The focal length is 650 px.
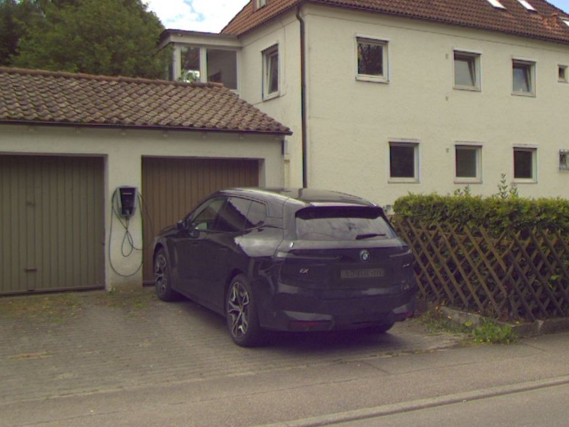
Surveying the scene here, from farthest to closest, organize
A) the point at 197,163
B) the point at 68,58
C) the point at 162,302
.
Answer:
the point at 68,58, the point at 197,163, the point at 162,302

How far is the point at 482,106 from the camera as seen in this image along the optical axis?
68.6 feet

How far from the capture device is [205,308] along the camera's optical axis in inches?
354

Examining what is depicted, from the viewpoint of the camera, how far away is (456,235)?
8.24 metres

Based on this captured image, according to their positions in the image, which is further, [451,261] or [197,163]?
[197,163]

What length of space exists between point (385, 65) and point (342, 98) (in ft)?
5.96

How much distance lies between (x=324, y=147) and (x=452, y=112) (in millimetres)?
4856

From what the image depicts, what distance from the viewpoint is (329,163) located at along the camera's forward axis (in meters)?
18.2

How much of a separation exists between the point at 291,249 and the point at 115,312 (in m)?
3.19

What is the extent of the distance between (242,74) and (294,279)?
51.8 ft

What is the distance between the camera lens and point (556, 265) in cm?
813

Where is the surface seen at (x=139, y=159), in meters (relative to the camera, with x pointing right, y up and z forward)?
(-2.45, 0.88, 11.23)

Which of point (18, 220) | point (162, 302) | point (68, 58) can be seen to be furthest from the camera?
point (68, 58)

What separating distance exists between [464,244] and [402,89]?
465 inches

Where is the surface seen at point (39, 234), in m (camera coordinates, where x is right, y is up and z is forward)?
(-3.84, -0.32, 10.49)

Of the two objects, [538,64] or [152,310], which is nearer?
[152,310]

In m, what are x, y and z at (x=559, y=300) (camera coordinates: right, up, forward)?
(3.52, -1.07, 8.21)

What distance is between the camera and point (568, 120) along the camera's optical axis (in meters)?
22.8

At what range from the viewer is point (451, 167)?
2026 centimetres

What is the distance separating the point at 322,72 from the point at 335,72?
409 mm

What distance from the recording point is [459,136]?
20.4 meters

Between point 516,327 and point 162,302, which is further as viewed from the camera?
point 162,302

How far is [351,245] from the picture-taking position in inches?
265
